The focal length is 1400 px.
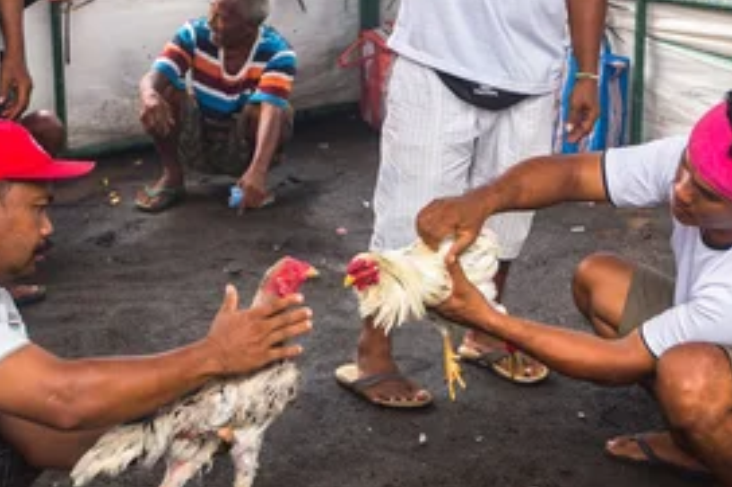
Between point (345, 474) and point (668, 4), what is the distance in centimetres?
391

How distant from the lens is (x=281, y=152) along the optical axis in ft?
24.9

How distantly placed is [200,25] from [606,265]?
11.3 feet

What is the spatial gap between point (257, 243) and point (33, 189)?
3.66 m

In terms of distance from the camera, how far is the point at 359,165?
26.4 feet

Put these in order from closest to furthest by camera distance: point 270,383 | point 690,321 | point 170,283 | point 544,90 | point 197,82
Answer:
point 270,383 < point 690,321 < point 544,90 < point 170,283 < point 197,82

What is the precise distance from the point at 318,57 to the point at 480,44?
4.37 m

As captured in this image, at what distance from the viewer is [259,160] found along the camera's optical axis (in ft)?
23.3

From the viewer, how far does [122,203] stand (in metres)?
7.33

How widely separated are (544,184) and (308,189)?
11.8 feet

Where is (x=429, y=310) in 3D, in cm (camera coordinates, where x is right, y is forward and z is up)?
(17, 371, -18)

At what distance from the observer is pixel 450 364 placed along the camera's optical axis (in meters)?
3.75

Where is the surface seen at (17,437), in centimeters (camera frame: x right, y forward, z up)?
(-83, 338, -46)

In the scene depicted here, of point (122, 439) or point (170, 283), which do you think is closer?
point (122, 439)

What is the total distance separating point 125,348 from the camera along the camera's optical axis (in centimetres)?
545

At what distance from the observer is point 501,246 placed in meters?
4.93

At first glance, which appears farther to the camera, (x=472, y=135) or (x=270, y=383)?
(x=472, y=135)

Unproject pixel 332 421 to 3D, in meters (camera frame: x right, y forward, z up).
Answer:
(-0.11, 4.76, -0.60)

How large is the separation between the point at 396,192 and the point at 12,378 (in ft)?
7.21

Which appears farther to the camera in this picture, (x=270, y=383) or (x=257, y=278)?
(x=257, y=278)

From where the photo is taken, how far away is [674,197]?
3785mm

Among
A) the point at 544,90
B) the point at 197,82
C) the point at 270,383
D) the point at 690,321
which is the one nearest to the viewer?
the point at 270,383

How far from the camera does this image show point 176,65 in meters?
7.27
